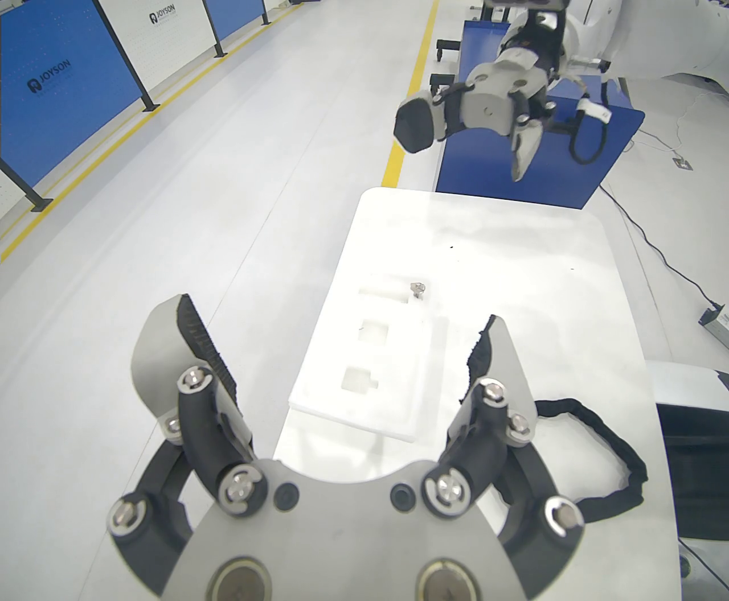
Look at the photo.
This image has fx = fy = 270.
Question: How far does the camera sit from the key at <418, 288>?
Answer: I'd say 20.6 inches.

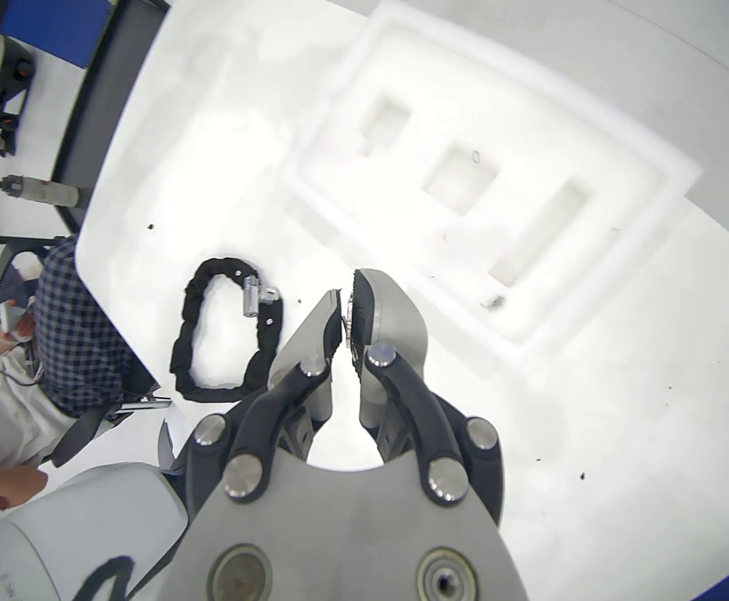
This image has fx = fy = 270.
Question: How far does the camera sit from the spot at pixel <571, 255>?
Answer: I'd say 8.5 inches.

